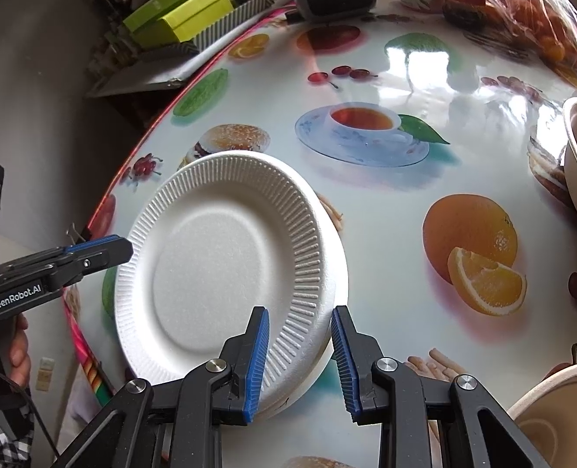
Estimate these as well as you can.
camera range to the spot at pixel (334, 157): 18.8 cm
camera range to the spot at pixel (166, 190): 19.0 cm
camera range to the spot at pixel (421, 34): 22.8 cm
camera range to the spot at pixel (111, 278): 22.6 cm
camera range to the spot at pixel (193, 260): 17.2 cm
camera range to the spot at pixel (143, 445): 4.7 cm
